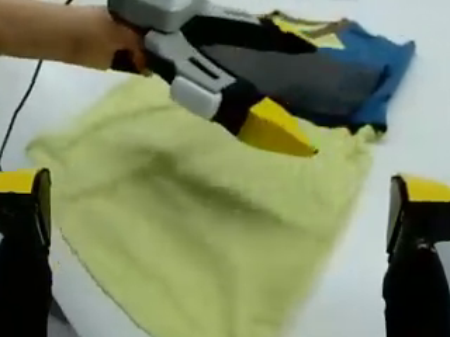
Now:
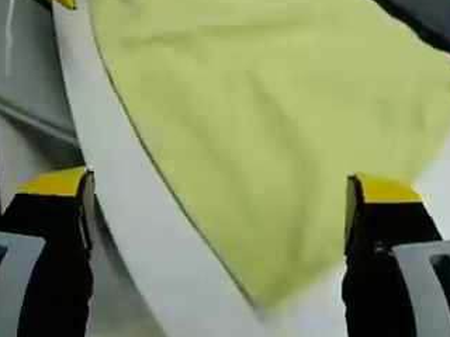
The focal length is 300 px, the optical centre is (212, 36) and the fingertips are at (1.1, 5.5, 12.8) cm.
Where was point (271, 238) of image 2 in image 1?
out of view
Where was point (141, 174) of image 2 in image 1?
[99, 305]
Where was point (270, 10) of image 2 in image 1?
[177, 145]
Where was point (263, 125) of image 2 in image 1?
[186, 248]
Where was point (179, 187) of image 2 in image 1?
[132, 310]
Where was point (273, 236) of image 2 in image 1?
[214, 334]
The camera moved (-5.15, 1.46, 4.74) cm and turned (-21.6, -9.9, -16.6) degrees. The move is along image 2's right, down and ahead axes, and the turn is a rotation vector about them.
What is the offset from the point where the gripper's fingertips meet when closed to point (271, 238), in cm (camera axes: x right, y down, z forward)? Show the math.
Same point in image 1: out of view, so can't triangulate
Depth by eye: about 13.4 cm
Right of the camera: about 3.2 cm
Down from the camera: about 11.0 cm
Offset = (right, down, depth) - fingertips = (3.2, 11.0, 13.4) - (1.1, 5.5, 12.8) = (2.1, 5.5, 0.6) cm
Would closing now pinch that exact spot? no
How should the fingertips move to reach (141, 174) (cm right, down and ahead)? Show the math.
Same point in image 1: (99, 305)
Lens distortion: too large to triangulate
Depth by eye: about 17.4 cm
Right of the camera: about -4.6 cm
Down from the camera: about 8.9 cm
Offset = (right, down, depth) - fingertips = (-4.6, 8.9, 17.4) - (1.1, 5.5, 12.8) = (-5.7, 3.4, 4.6) cm
Would closing now pinch that exact spot? no
